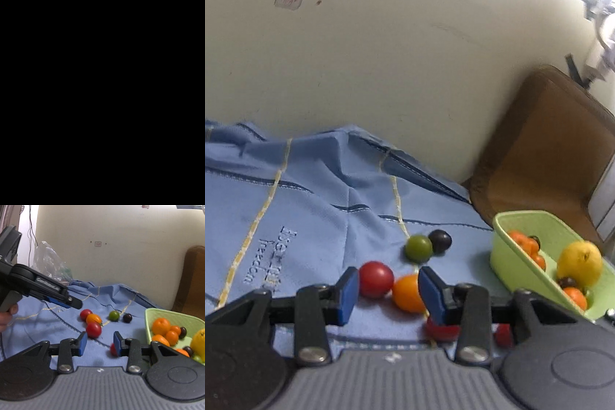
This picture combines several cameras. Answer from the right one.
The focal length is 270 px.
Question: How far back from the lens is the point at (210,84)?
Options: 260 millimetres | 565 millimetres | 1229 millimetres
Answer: 260 millimetres

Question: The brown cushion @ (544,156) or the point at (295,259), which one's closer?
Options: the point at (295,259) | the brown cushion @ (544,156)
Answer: the point at (295,259)

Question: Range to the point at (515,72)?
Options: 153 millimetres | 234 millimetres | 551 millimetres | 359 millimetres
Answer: 359 millimetres

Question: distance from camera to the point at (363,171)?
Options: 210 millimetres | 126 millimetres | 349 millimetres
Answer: 349 millimetres

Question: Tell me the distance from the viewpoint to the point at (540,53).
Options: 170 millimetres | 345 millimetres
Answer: 345 millimetres

